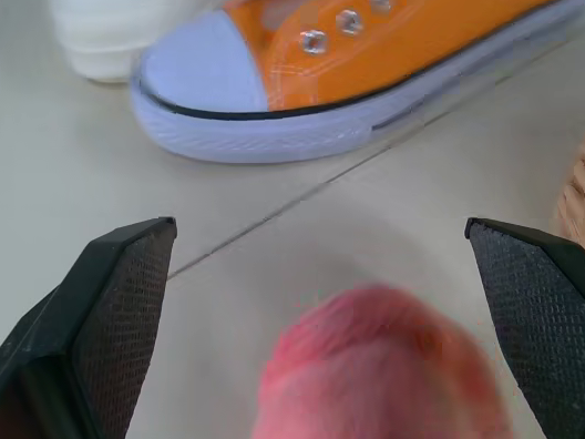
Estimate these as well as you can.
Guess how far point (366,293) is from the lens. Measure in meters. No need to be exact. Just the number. 0.12
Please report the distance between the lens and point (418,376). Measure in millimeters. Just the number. 101
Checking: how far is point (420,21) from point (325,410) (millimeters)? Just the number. 166
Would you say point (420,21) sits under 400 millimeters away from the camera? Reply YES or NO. YES
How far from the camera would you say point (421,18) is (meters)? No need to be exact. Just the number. 0.19
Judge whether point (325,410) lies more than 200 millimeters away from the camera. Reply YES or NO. NO
